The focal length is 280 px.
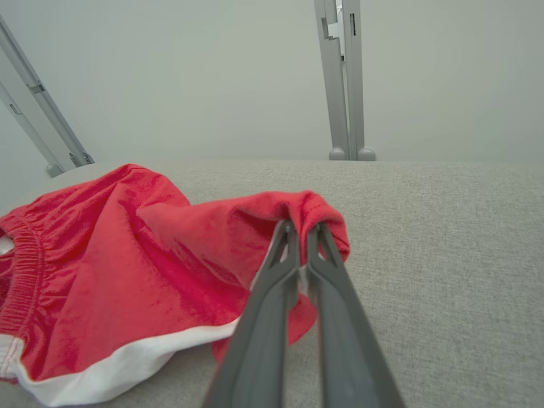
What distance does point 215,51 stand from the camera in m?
0.637

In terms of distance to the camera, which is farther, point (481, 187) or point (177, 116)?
point (177, 116)

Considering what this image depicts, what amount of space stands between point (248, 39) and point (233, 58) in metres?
0.056

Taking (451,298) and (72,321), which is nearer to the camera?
(451,298)

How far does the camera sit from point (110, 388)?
0.522 ft

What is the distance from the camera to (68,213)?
247 mm

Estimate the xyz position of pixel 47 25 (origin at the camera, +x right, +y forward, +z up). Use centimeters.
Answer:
(-62.8, 79.6, 50.1)

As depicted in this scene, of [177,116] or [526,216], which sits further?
[177,116]

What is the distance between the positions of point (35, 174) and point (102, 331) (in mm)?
1104

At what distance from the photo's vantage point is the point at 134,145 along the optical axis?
3.163ft

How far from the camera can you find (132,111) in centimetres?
86.9

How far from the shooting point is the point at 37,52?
2.884ft

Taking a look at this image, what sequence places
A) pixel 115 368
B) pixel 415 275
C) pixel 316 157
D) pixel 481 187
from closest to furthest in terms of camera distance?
pixel 115 368 → pixel 415 275 → pixel 481 187 → pixel 316 157

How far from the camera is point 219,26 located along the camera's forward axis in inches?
23.49

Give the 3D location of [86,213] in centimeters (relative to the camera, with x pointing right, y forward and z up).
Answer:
(-15.6, 24.7, -0.8)

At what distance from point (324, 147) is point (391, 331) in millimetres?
554

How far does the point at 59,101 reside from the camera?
98.5 centimetres

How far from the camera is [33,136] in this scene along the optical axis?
0.985 m

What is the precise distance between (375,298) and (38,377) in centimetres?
20.8

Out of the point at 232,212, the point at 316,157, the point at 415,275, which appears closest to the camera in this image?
the point at 232,212

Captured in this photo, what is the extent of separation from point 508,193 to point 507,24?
352mm

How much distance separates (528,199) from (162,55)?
2.533 feet

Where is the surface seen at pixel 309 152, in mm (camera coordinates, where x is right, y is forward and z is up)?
(96, 695, 129)
